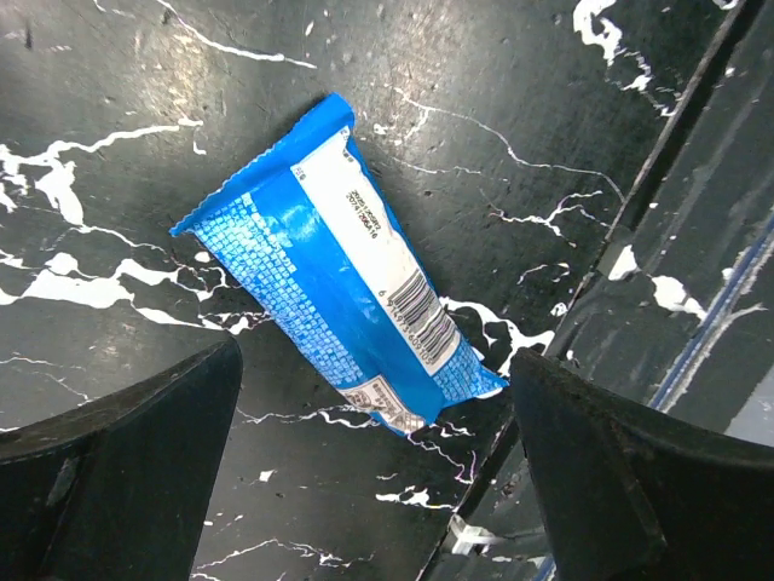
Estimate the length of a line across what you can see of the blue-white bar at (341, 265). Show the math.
True size ≈ 10.8 cm
Edge pixels: (253, 161), (459, 402)
Size in pixels = √((459 - 253)² + (402 - 161)²) = 317 px
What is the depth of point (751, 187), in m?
0.196
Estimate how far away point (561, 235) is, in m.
0.186
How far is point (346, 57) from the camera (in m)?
0.146
